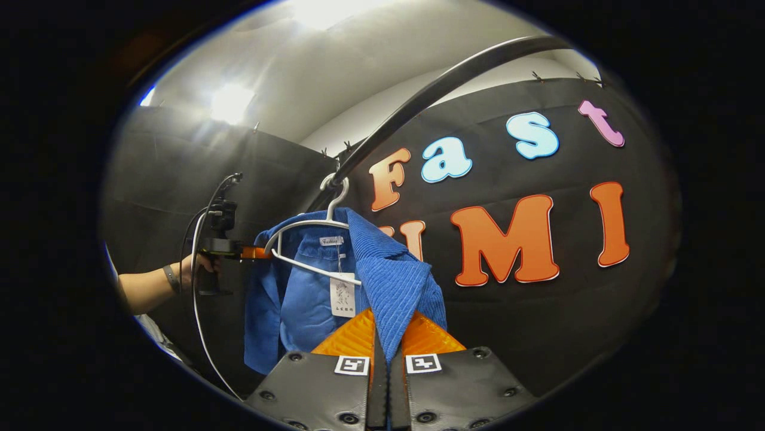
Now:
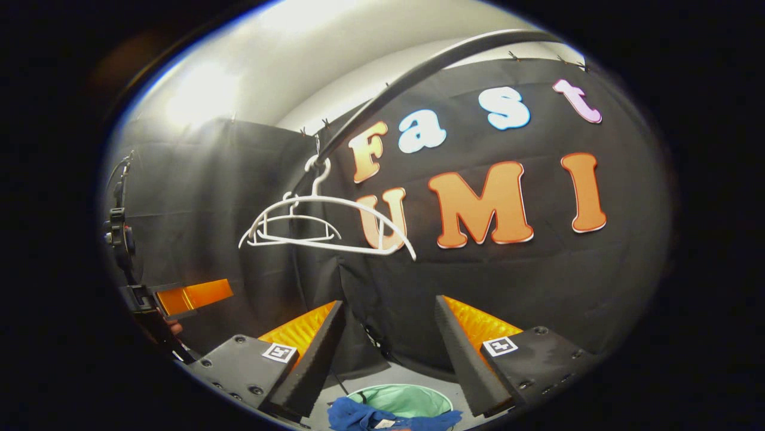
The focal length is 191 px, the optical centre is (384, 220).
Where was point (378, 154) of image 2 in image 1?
[398, 182]
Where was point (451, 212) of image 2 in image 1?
[473, 249]
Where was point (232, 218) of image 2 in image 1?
[243, 234]
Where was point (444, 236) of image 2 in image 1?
[464, 274]
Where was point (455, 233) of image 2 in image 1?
[476, 271]
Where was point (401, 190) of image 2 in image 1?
[421, 223]
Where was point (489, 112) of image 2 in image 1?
[517, 140]
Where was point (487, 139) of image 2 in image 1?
[515, 169]
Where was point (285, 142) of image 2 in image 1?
[305, 161]
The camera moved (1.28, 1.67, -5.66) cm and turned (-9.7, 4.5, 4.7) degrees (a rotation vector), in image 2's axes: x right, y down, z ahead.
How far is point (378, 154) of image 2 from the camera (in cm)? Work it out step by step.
Match in image 1: (398, 182)
Lens distortion: too large to triangulate
Depth: about 98.0 cm
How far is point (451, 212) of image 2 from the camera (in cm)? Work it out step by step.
Match in image 1: (473, 249)
Lens distortion: too large to triangulate
Depth: about 72.0 cm
